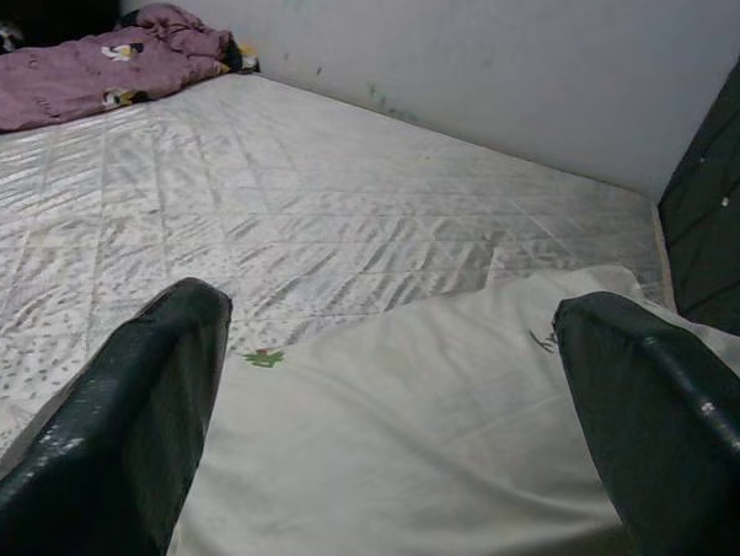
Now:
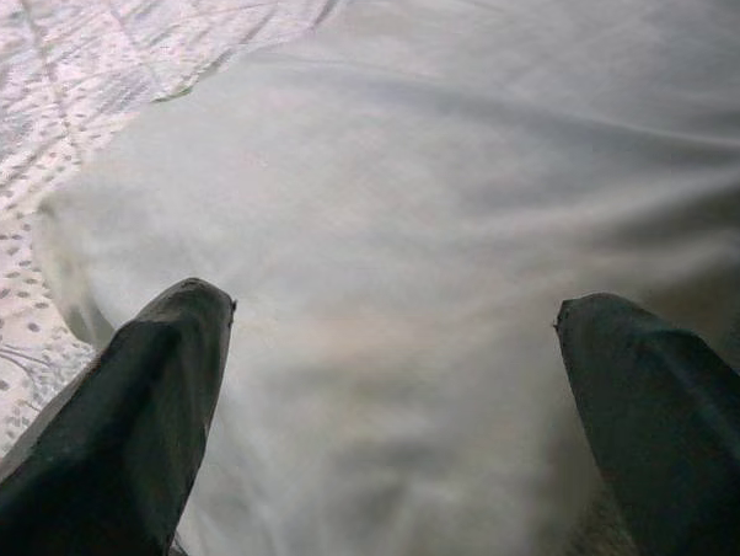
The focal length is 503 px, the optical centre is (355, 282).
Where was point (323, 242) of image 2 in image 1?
[329, 519]
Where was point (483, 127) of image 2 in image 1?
[433, 465]
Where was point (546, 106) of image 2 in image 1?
[471, 459]
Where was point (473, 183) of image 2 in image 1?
[418, 503]
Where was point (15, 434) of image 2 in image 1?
out of view
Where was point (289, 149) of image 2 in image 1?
[324, 446]
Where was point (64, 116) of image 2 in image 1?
hidden
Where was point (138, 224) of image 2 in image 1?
[225, 461]
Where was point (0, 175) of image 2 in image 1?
hidden
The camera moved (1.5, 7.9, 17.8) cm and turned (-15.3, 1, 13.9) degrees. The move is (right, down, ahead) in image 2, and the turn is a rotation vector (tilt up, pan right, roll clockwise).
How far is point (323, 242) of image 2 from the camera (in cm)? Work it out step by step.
In image 1: (329, 519)
Lens distortion: small
Corrected for the turn = (329, 519) rotated by (15.3, -1, -13.9) degrees = (360, 372)
Parallax in y = 372 - 242 = 130 px
Pixels from centre = 372 - 282 = 90 px
Depth = (focal length * move down - pixels from centre * move ahead) / parallax = (503 * 7.9 - 90 * 17.8) / 130 = (3973.7 - 1602) / 130 = 2371.7 / 130 = 18.2 cm
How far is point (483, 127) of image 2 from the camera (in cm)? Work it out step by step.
In image 1: (433, 465)
Lens distortion: small
Corrected for the turn = (433, 465) rotated by (15.3, -1, -13.9) degrees = (444, 303)
Parallax in y = 303 - 127 = 176 px
Pixels from centre = 303 - 282 = 21 px
Depth = (focal length * move down - pixels from centre * move ahead) / parallax = (503 * 7.9 - 21 * 17.8) / 176 = (3973.7 - 373.8) / 176 = 3599.9 / 176 = 20.5 cm
